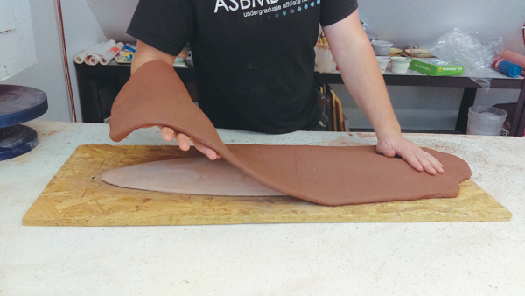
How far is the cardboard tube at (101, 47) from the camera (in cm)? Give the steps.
Endpoints: (87, 54), (115, 41)
True size ~ 20.9 cm
Size in the image = sqrt((115 - 87)**2 + (54 - 41)**2) = 31 px
Focal length ~ 350 px
Depth = focal length * true size / size in the image = 350 * 20.9 / 31 = 236.0 cm
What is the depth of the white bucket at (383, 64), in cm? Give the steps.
Endpoints: (382, 55), (382, 74)
True size ~ 12.1 cm
Size in the image = 74 - 55 = 19 px
Depth = focal length * true size / size in the image = 350 * 12.1 / 19 = 222.9 cm
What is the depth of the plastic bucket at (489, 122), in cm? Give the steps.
Endpoints: (467, 119), (505, 119)
True size ~ 28.9 cm
Size in the image = 505 - 467 = 38 px
Depth = focal length * true size / size in the image = 350 * 28.9 / 38 = 266.2 cm
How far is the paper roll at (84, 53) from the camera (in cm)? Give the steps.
Endpoints: (73, 60), (104, 42)
True size ~ 22.7 cm
Size in the image = sqrt((104 - 73)**2 + (60 - 42)**2) = 36 px
Depth = focal length * true size / size in the image = 350 * 22.7 / 36 = 220.7 cm
